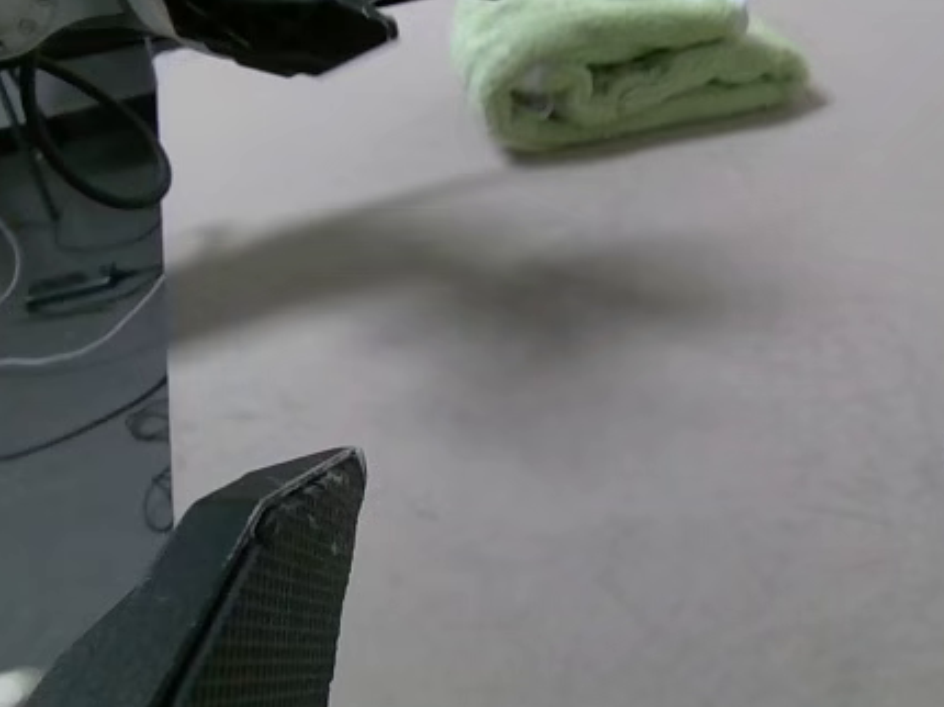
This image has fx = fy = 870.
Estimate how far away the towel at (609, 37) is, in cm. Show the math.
Real size ≈ 13.7 cm
Edges: (458, 66), (747, 12)
Apparent size = √((747 - 458)² + (66 - 12)²) = 294 px
Distance = focal length × real size / apparent size = 870 × 13.7 / 294 = 40.5 cm
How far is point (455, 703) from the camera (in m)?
0.19
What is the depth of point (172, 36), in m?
0.27
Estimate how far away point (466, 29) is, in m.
0.43
